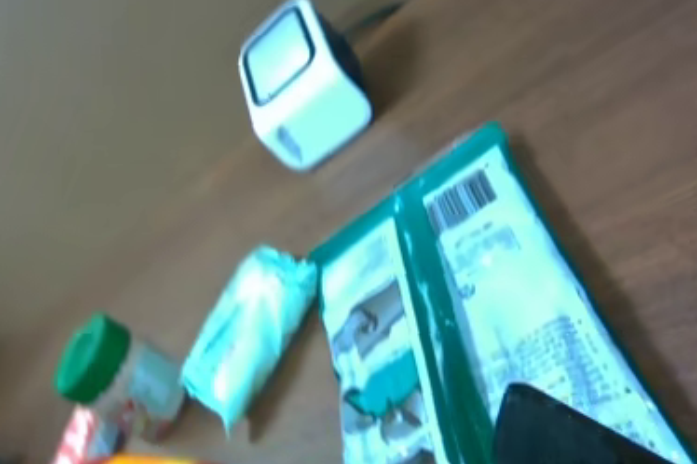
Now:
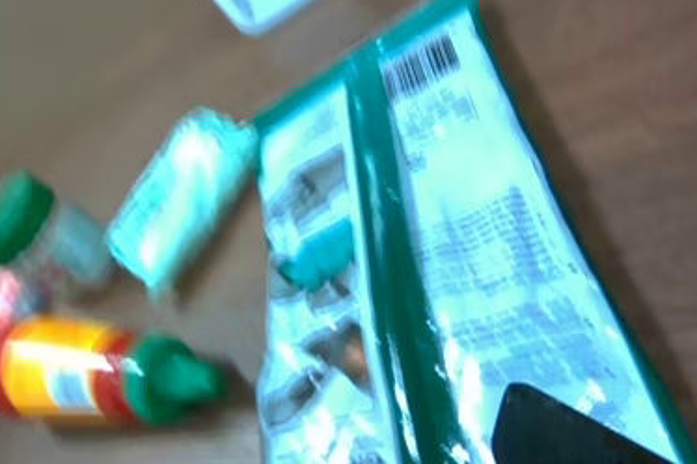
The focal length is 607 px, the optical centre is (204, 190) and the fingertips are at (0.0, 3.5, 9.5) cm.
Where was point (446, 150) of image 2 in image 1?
[493, 277]
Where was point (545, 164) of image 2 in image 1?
[587, 288]
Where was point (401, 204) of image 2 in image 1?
[458, 331]
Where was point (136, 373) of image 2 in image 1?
out of view
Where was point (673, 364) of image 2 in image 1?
out of view
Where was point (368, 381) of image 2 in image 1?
out of view
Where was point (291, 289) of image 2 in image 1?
[363, 419]
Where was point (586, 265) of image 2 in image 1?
[640, 385]
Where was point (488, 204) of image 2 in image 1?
[538, 328]
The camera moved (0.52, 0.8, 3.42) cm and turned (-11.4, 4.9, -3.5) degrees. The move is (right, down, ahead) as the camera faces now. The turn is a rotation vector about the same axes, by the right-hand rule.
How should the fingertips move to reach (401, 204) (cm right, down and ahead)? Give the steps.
Match in image 1: (458, 331)
Lens distortion: small, but there's too little parallax to triangulate reliably
Depth by eye ≈ 24.3 cm
Right of the camera = (x − centre x) × depth ÷ focal length = (401 − 204) × 24.3 ÷ 607 = 7.9 cm
Down from the camera = (y − centre y) × depth ÷ focal length = (204 − 190) × 24.3 ÷ 607 = 0.6 cm
From the fingertips = (right, down, depth) − fingertips = (7.9, 0.6, 24.3) − (0.0, 3.5, 9.5) = (7.9, -2.9, 14.8) cm
Is that point where the fingertips would close? no
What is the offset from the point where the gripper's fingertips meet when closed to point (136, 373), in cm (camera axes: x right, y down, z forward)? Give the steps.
Match in image 1: out of view, so can't triangulate
Depth by eye ≈ 28.1 cm
Right of the camera = (x − centre x) × depth ÷ focal length = (136 − 204) × 28.1 ÷ 607 = -3.1 cm
Down from the camera = (y − centre y) × depth ÷ focal length = (373 − 190) × 28.1 ÷ 607 = 8.5 cm
From the fingertips = (right, down, depth) − fingertips = (-3.1, 8.5, 28.1) − (0.0, 3.5, 9.5) = (-3.1, 5.0, 18.6) cm
Is that point where the fingertips would close? no
